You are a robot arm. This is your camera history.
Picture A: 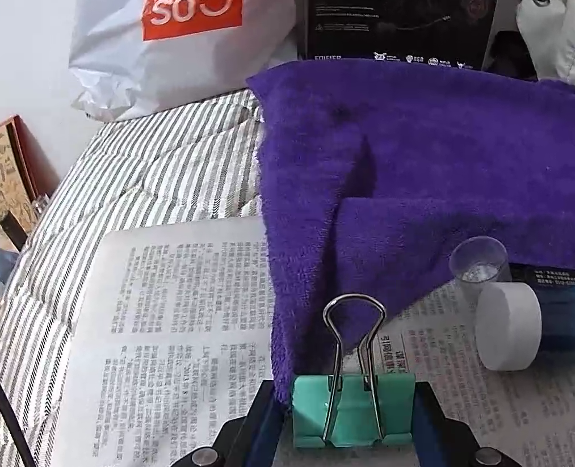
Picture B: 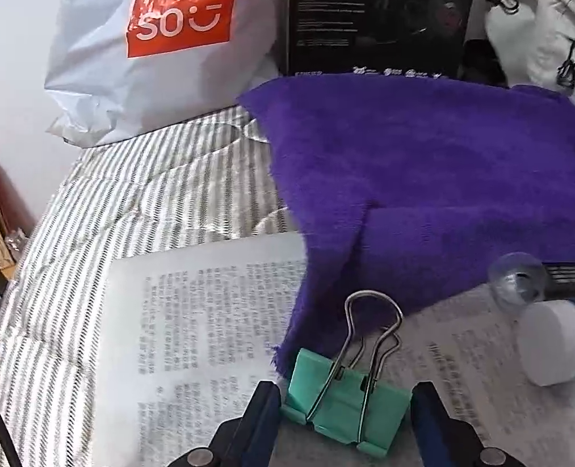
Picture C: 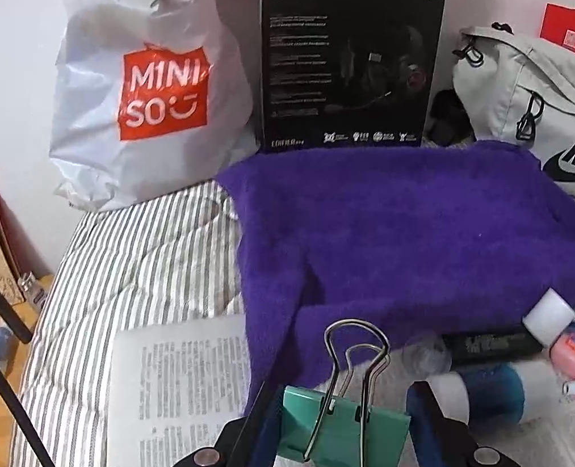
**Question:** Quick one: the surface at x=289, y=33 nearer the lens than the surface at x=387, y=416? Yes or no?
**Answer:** no

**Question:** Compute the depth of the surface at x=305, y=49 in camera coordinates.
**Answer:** 356 mm

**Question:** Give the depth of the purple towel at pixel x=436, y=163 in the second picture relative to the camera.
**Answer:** 233 mm

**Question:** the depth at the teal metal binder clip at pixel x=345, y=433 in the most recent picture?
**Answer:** 94 mm

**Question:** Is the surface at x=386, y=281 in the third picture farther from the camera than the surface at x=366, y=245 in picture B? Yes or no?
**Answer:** yes

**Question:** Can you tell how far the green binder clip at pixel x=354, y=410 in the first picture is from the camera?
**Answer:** 100 mm

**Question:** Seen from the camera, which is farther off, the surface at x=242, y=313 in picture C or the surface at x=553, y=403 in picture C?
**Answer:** the surface at x=242, y=313 in picture C

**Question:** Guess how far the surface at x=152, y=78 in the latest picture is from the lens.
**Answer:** 283 mm

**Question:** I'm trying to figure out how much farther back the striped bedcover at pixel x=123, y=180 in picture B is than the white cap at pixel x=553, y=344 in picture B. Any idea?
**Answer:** 157 mm

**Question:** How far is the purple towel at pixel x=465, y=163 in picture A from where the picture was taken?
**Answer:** 214 mm

